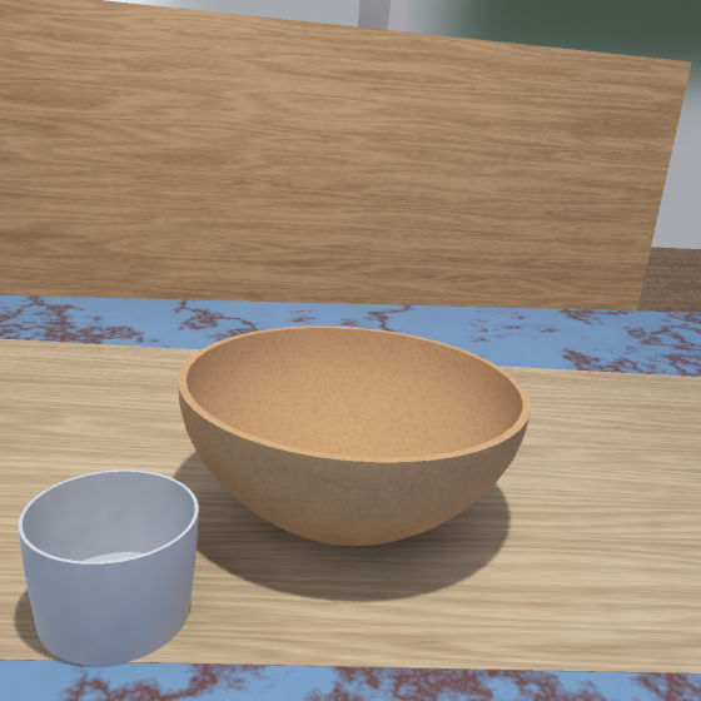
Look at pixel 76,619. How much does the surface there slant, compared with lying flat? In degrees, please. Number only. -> 86
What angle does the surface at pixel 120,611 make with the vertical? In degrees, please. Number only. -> 4
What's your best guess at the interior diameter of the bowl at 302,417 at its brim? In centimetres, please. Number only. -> 13
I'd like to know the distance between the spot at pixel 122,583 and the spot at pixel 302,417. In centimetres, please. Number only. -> 15
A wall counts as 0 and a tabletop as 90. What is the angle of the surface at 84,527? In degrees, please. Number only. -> 4
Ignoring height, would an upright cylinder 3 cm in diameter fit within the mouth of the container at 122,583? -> Yes.
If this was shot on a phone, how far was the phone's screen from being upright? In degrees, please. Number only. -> 19
